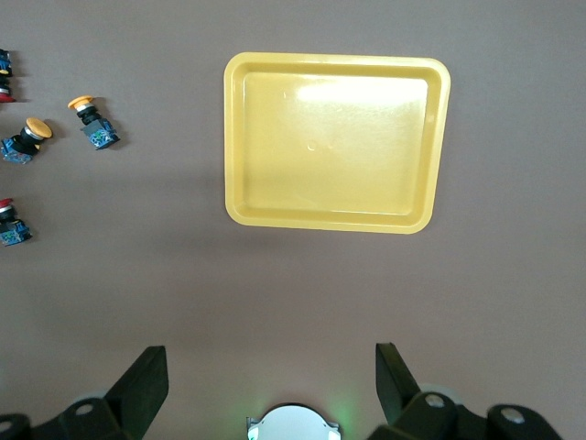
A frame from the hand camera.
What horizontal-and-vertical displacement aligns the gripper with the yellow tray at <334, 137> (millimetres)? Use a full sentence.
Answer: Lining up the fingers on the yellow tray at <334, 137> means moving them 77 millimetres to the right and 146 millimetres up.
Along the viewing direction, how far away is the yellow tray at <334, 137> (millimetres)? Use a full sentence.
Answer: The yellow tray at <334, 137> is at a depth of 562 millimetres.
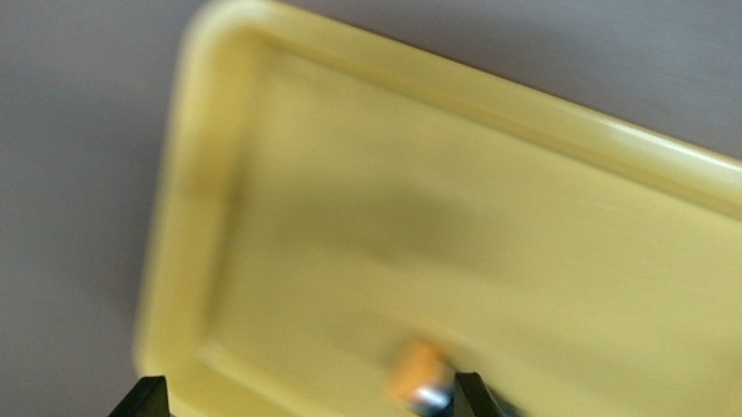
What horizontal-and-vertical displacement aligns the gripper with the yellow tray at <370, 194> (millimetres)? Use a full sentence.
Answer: Lining up the fingers on the yellow tray at <370, 194> means moving them 25 millimetres to the right and 55 millimetres up.
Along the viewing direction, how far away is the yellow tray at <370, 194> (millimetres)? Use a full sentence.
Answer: The yellow tray at <370, 194> is at a depth of 251 millimetres.
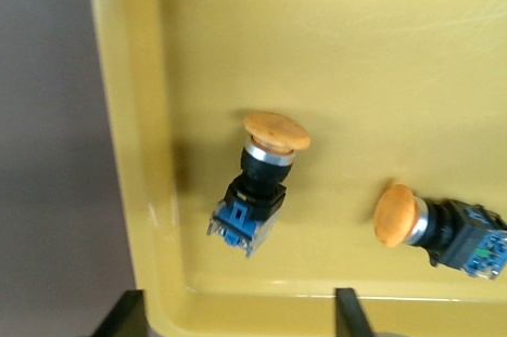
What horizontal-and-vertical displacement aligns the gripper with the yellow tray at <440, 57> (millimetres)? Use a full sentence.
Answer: Lining up the fingers on the yellow tray at <440, 57> means moving them 106 millimetres to the right and 103 millimetres up.
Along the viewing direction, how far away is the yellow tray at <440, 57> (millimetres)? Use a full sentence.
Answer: The yellow tray at <440, 57> is at a depth of 230 millimetres.
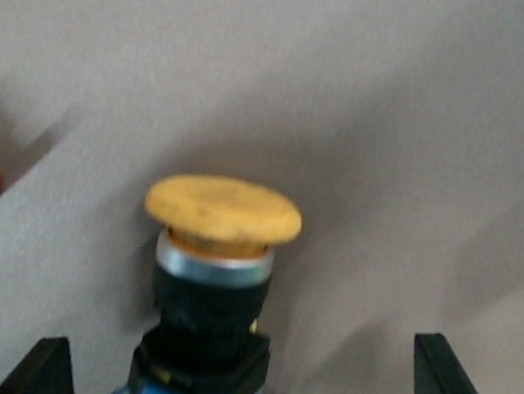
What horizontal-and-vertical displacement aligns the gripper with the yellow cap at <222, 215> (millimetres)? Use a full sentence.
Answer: Lining up the fingers on the yellow cap at <222, 215> means moving them 2 millimetres to the left and 46 millimetres up.
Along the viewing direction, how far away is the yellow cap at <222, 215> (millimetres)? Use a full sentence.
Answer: The yellow cap at <222, 215> is at a depth of 129 millimetres.
